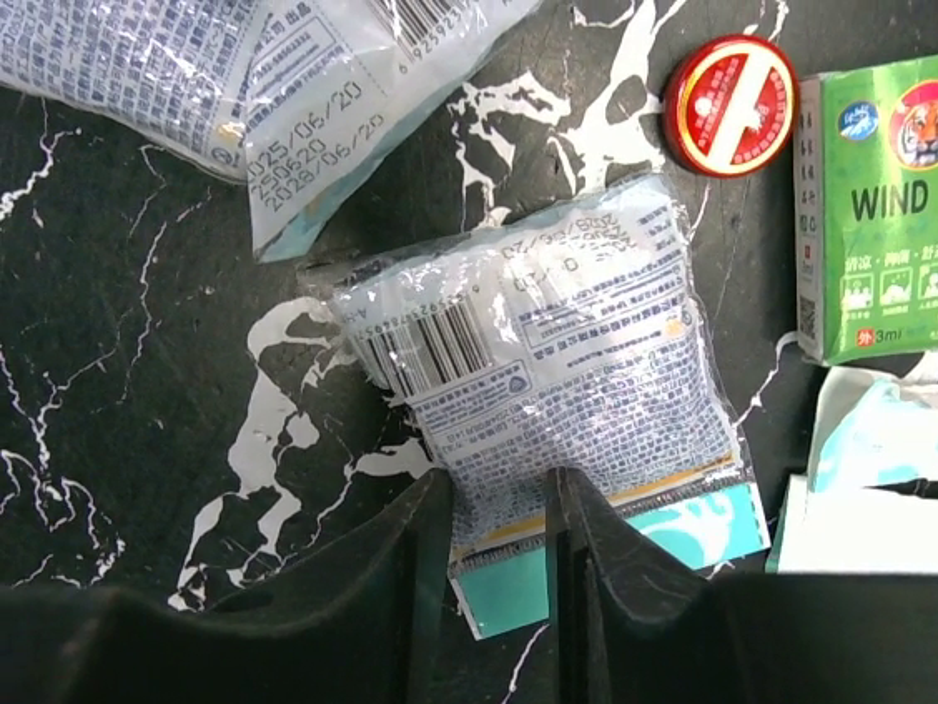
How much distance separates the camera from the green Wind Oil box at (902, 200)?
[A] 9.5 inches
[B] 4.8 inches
B

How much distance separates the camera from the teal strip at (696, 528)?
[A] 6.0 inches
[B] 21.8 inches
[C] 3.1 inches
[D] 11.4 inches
A

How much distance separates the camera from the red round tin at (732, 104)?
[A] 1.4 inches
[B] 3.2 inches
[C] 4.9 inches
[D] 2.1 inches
C

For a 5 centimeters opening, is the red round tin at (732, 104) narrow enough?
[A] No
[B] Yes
B

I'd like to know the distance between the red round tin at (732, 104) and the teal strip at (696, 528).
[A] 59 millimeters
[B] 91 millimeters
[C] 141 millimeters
B

